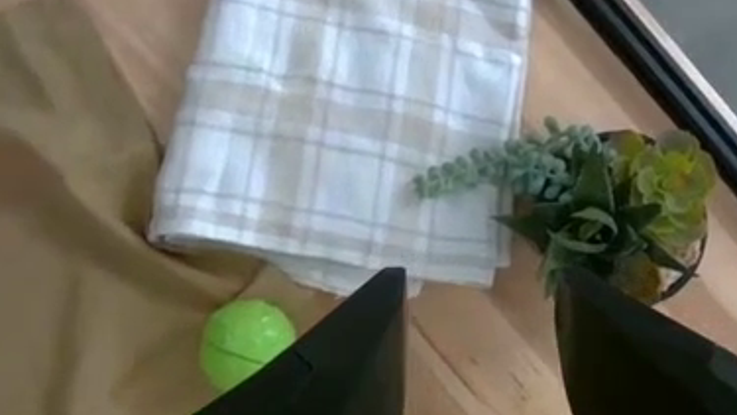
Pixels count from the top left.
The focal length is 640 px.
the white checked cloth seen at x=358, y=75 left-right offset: Left 0.052 meters.
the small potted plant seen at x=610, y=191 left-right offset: Right 0.083 meters.
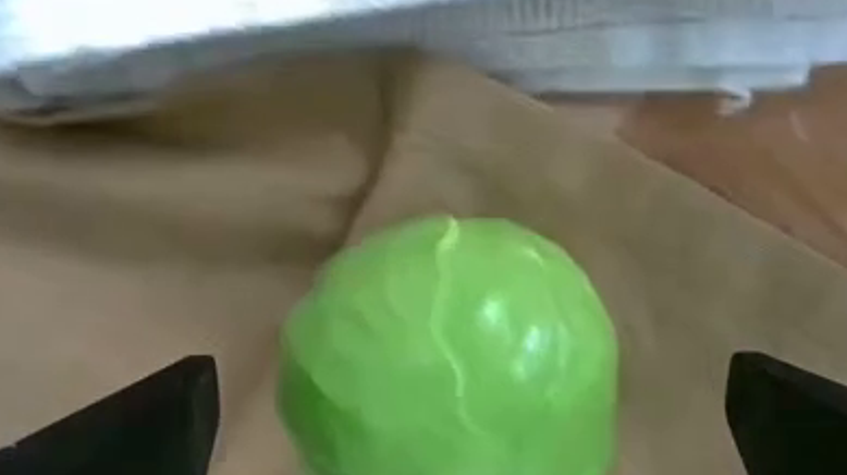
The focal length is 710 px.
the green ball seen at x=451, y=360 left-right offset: Left 0.006 meters.
